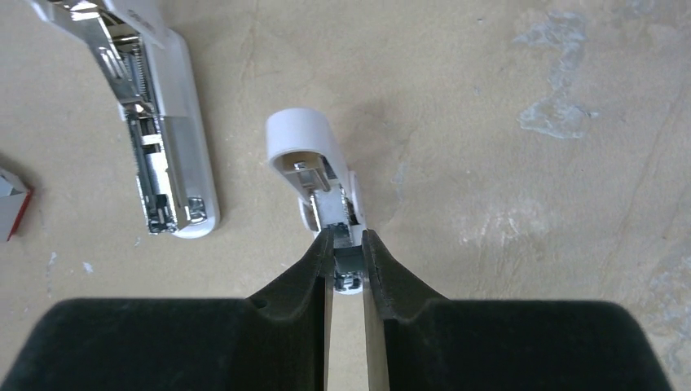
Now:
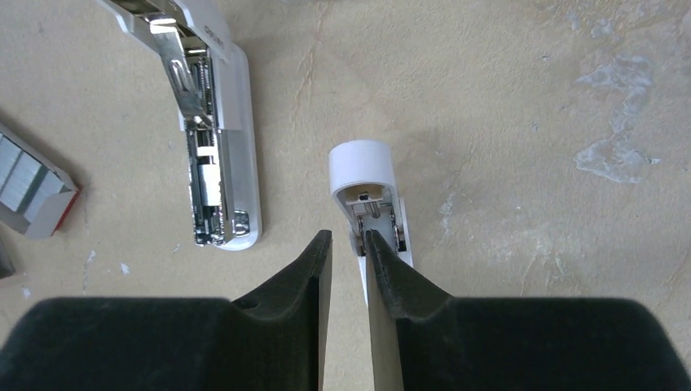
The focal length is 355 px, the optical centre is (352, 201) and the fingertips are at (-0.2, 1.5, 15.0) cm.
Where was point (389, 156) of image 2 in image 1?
[325, 123]
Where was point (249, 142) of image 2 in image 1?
[197, 129]
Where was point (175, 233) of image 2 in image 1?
[135, 227]
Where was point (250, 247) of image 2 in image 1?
[209, 233]
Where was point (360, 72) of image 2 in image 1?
[301, 49]
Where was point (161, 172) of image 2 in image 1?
[113, 166]
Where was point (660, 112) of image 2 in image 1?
[595, 66]
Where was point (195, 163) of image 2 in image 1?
[141, 152]
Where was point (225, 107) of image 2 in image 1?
[165, 93]
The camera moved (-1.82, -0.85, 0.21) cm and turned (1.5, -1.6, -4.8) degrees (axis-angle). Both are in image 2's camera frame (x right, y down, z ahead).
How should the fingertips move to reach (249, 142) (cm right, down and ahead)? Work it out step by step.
Same point in image 1: (197, 129)
Lens distortion: small
With the camera's turn undone = (197, 129) rotated by (-1.5, 1.6, 4.8) degrees = (215, 127)
Shift in x = 215 - 249 = -34 px
Pixels from centre = 215 - 352 = -137 px
Depth = (focal length * move right - pixels from centre * move ahead) / shift = (355 * (-1.82) - (-137) * 0.21) / (-34) = (-646.1 - (-28.77)) / (-34) = -617.33 / (-34) = 18.2 cm
Right of the camera = (x - centre x) * depth / focal length = (249 - 352) * 18.2 / 355 = -5.3 cm
Down from the camera = (y - centre y) * depth / focal length = (142 - 201) * 18.2 / 355 = -3.0 cm
From the fingertips = (right, down, depth) - fingertips = (-5.3, -3.0, 18.2) - (-0.2, 1.5, 15.0) = (-5.1, -4.5, 3.2) cm
If I closed now, would that point be between the fingertips? no
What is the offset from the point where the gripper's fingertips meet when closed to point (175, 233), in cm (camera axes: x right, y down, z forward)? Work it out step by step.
Same point in image 1: (135, 227)
Lens distortion: small
With the camera's turn undone = (135, 227) rotated by (-1.5, 1.6, 4.8) degrees = (146, 218)
Shift in x = 146 - 175 = -29 px
Pixels from centre = 146 - 352 = -206 px
Depth = (focal length * move right - pixels from centre * move ahead) / shift = (355 * (-1.82) - (-206) * 0.21) / (-29) = (-646.1 - (-43.26)) / (-29) = -602.84 / (-29) = 20.8 cm
Right of the camera = (x - centre x) * depth / focal length = (175 - 352) * 20.8 / 355 = -10.4 cm
Down from the camera = (y - centre y) * depth / focal length = (233 - 201) * 20.8 / 355 = 1.9 cm
From the fingertips = (right, down, depth) - fingertips = (-10.4, 1.9, 20.8) - (-0.2, 1.5, 15.0) = (-10.2, 0.4, 5.8) cm
If I closed now, would that point be between the fingertips? no
